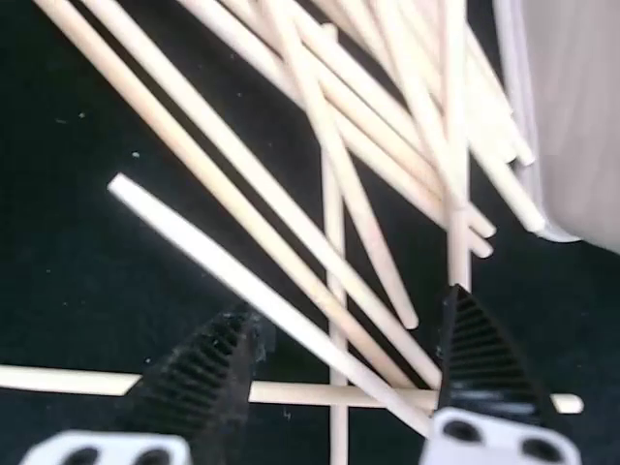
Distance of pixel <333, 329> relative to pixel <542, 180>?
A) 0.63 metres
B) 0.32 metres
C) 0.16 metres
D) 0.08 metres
D
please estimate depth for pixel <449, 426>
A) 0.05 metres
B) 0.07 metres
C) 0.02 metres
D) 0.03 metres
B
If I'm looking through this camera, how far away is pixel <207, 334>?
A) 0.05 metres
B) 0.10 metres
B
